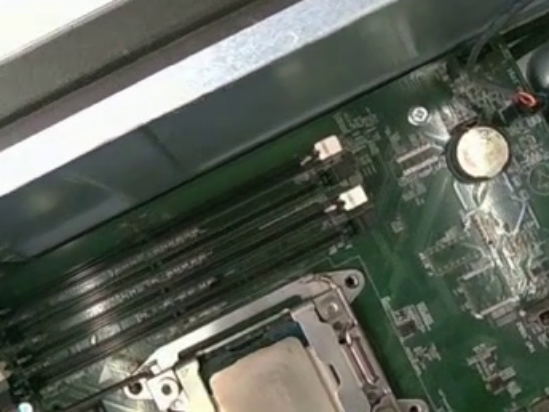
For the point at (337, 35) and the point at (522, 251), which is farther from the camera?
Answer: Of the point at (337, 35) and the point at (522, 251), the camera is farther from the point at (522, 251).
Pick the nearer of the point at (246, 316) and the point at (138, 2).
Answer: Of the two, the point at (246, 316) and the point at (138, 2), the one nearest the camera is the point at (138, 2).
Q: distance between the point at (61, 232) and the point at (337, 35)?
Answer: Measured in 3D, the distance from the point at (61, 232) to the point at (337, 35) is 164 millimetres.
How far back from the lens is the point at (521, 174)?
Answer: The z-distance from the camera to the point at (521, 174) is 253 millimetres.
